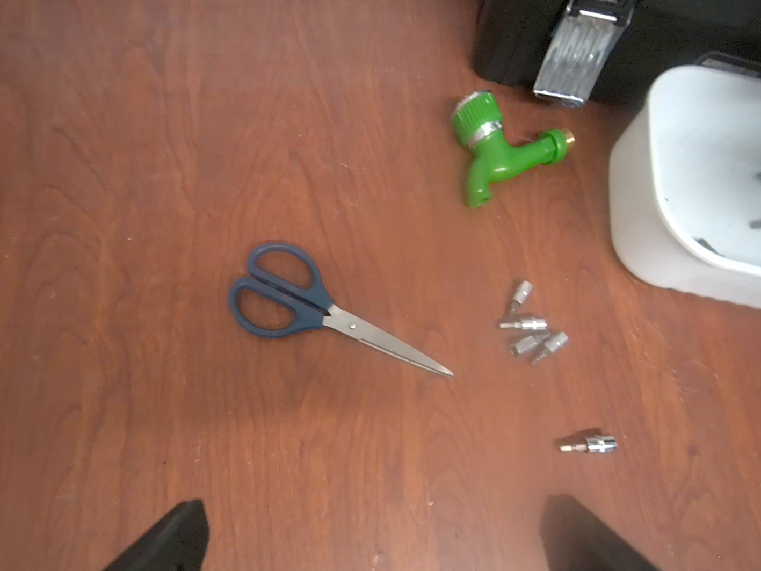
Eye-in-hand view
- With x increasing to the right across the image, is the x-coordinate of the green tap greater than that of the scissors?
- yes
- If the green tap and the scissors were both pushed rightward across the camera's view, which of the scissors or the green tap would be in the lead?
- the green tap
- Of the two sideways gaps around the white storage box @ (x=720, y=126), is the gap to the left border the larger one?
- yes
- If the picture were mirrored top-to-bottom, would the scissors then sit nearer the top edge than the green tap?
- yes
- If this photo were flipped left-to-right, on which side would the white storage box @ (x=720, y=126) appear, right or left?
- left
